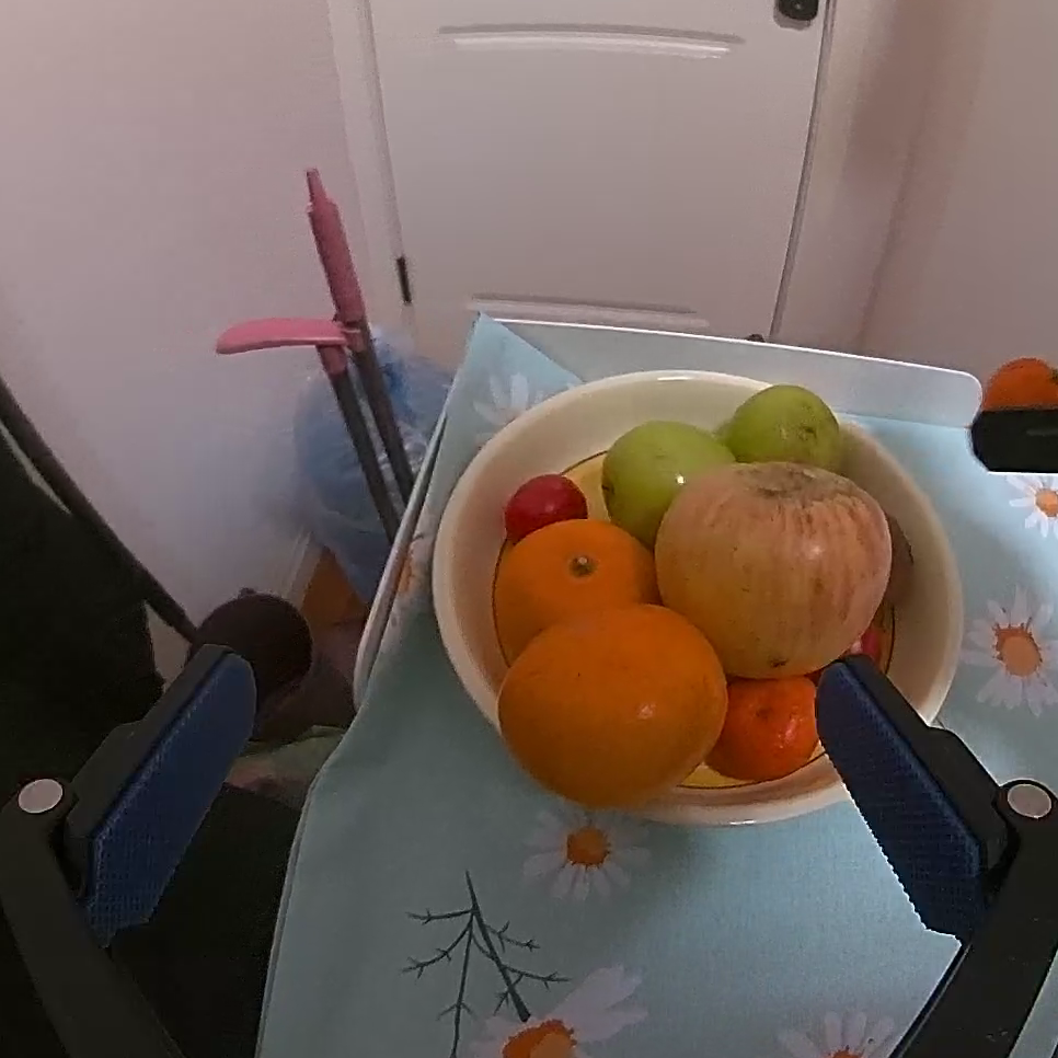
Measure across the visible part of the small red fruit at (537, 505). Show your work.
Real span ~ 3.0 cm
Endpoints: (504, 517), (579, 491)
Span in pixels = sqrt((579 - 504)**2 + (517 - 491)**2) = 79 px
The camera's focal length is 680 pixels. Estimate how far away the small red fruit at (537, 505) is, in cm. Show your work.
Distance = focal length * real span / span in pixels = 680 * 3.0 / 79 = 25.8 cm
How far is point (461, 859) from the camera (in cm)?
19.3
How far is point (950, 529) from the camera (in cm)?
27.7
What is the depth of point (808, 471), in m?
0.195
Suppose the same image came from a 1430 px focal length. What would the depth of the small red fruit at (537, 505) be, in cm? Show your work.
Distance = focal length * real span / span in pixels = 1430 * 3.0 / 79 = 54.3 cm
